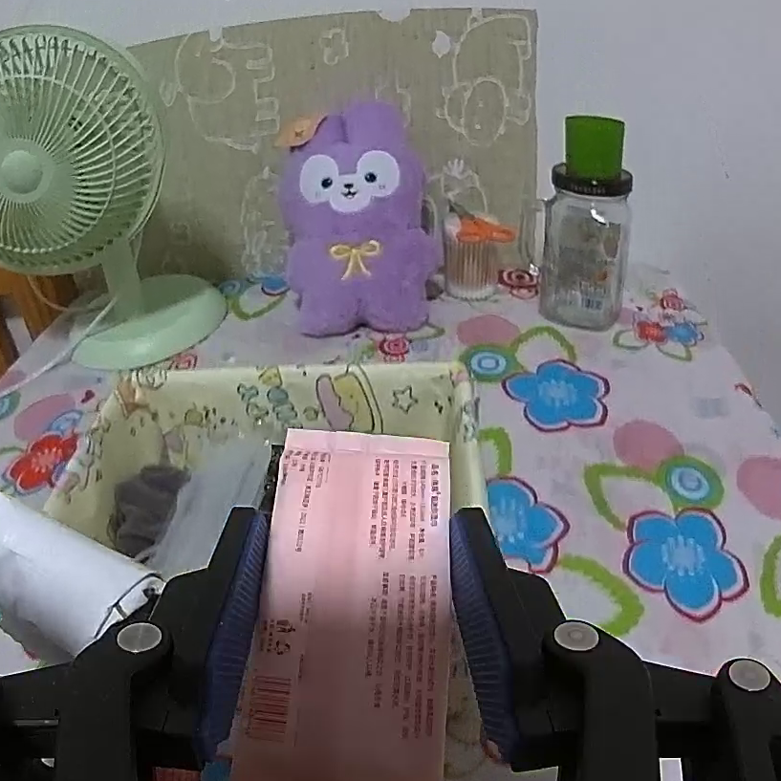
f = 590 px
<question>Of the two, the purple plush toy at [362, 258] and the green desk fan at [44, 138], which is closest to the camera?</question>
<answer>The green desk fan.</answer>
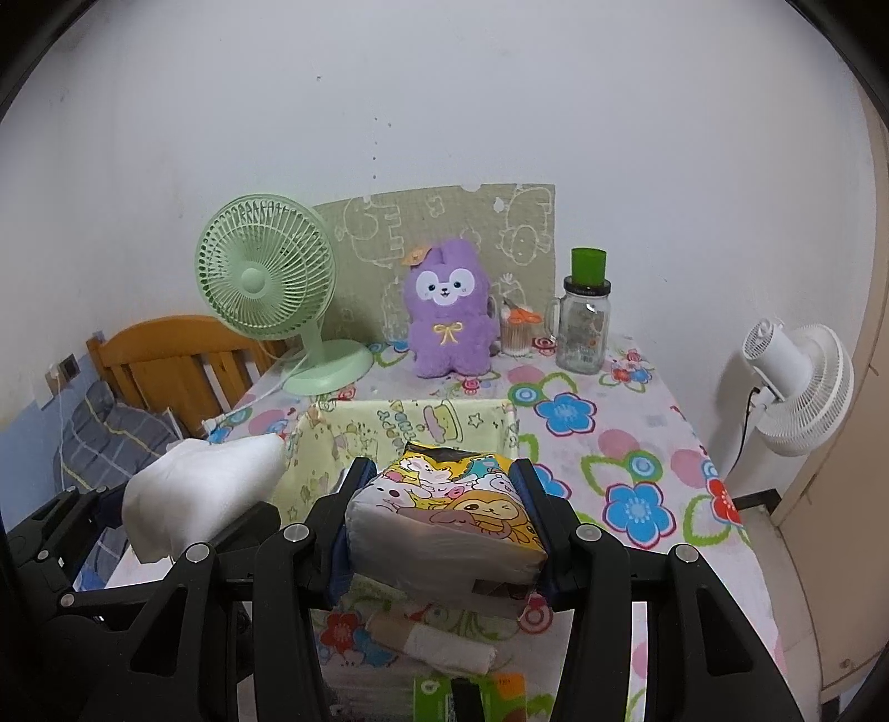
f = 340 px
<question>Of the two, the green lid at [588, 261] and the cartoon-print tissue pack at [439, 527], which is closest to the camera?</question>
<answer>The cartoon-print tissue pack.</answer>
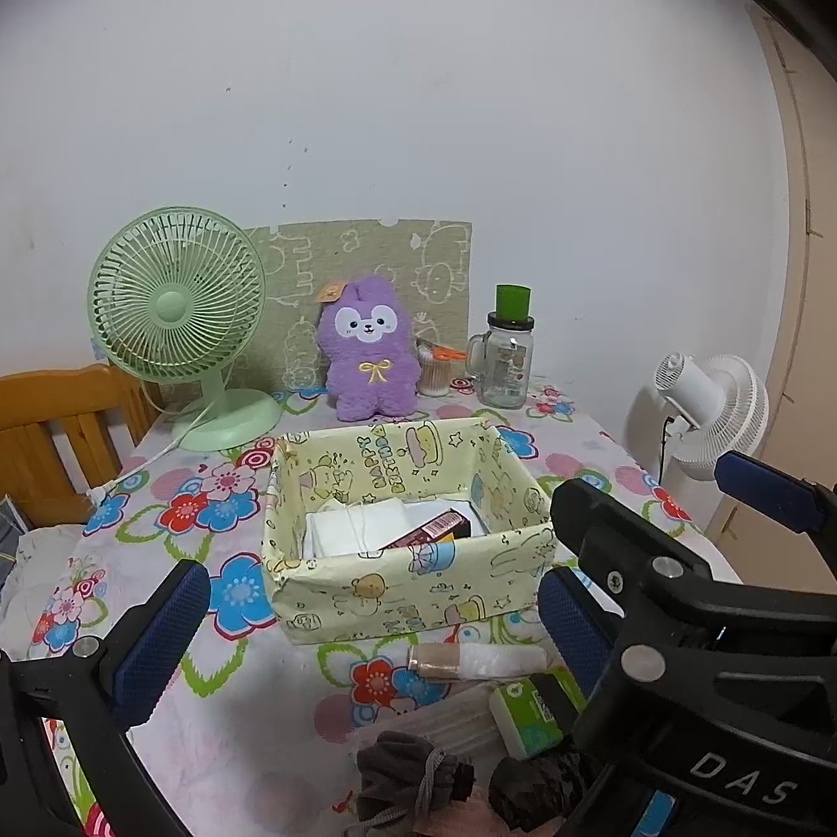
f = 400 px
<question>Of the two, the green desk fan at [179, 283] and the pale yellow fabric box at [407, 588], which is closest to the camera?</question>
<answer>The pale yellow fabric box.</answer>
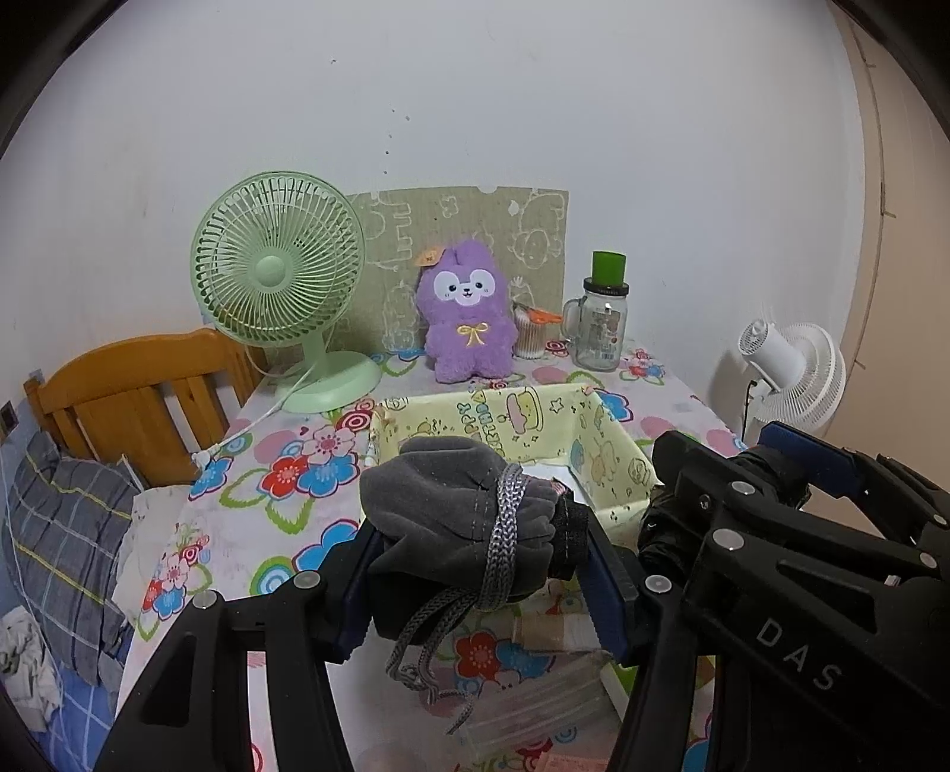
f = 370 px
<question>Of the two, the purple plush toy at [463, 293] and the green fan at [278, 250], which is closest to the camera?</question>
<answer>The green fan.</answer>
